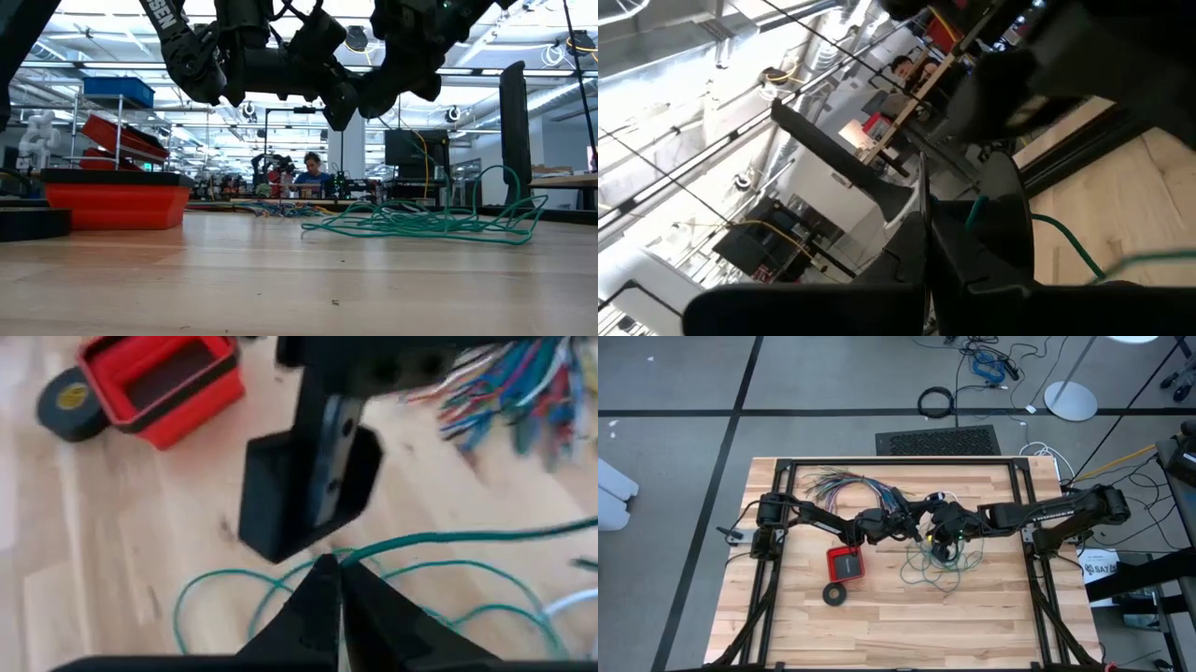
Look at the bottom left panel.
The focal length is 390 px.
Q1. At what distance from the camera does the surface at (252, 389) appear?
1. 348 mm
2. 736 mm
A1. 1. 348 mm

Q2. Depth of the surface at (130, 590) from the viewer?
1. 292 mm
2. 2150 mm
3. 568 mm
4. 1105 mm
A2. 1. 292 mm

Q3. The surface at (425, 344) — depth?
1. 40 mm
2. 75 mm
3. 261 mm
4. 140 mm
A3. 2. 75 mm

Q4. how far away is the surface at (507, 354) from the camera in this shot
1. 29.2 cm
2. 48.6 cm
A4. 1. 29.2 cm

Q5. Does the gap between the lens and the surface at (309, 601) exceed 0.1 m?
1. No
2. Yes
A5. 1. No

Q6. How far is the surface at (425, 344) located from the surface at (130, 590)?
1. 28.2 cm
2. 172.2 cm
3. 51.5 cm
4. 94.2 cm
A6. 1. 28.2 cm

